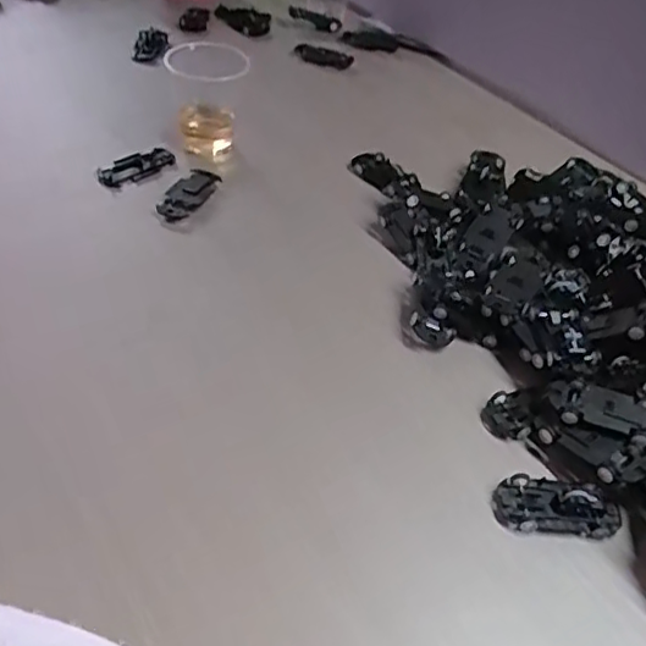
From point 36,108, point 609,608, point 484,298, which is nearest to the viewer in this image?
point 609,608

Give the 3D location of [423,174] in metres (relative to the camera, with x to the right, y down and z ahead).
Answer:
(0.089, -0.132, 0.638)

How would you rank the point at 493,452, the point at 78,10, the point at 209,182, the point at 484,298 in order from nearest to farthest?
the point at 493,452 < the point at 484,298 < the point at 209,182 < the point at 78,10

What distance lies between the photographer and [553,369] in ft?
1.422

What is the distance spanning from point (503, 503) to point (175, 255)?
27.2 centimetres

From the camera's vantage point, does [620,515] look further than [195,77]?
No

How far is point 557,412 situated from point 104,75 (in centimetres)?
69.7

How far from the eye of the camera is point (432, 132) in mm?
670

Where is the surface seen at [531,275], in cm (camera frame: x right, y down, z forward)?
(14.1, -3.2, 48.6)

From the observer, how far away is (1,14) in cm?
70.5

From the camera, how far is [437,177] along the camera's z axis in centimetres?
63.5

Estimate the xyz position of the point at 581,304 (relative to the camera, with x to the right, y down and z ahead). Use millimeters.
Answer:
(170, -12, 472)

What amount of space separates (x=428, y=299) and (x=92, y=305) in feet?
0.742

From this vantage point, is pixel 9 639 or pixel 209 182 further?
pixel 209 182

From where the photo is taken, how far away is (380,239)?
1.775 feet

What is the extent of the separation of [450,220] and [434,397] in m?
0.170

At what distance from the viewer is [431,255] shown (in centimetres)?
52.2

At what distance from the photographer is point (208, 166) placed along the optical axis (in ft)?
1.888

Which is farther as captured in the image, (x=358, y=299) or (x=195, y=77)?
(x=195, y=77)

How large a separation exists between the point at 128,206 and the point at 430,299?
0.229m

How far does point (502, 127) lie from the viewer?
658 millimetres

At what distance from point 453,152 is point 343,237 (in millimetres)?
183

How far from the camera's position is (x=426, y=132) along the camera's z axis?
67.0 centimetres
